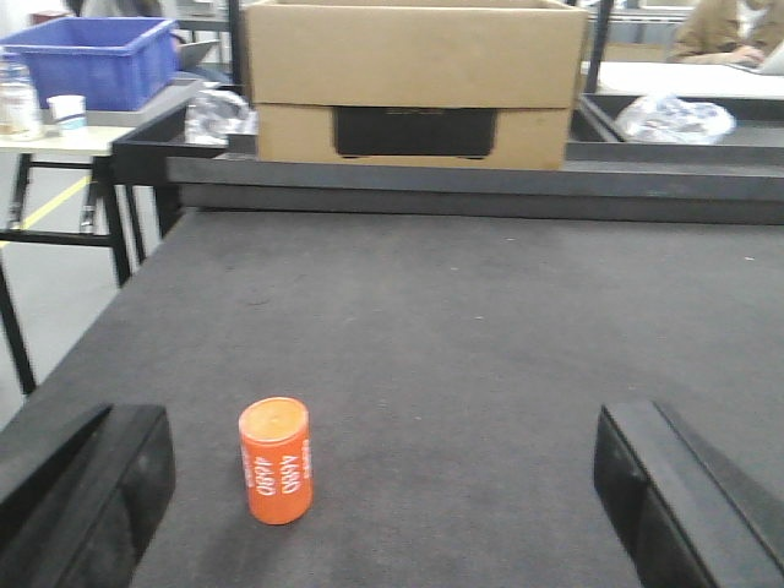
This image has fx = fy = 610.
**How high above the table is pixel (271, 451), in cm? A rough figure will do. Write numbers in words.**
seven centimetres

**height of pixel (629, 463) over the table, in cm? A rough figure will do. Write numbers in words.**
thirty centimetres

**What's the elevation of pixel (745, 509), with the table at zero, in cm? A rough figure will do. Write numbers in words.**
thirty-one centimetres

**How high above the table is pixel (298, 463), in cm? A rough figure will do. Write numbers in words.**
five centimetres

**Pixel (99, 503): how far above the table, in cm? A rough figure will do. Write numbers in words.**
thirty centimetres

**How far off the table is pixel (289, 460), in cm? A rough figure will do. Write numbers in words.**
six centimetres

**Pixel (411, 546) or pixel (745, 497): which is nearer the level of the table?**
pixel (411, 546)

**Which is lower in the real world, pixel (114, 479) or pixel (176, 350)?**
pixel (176, 350)

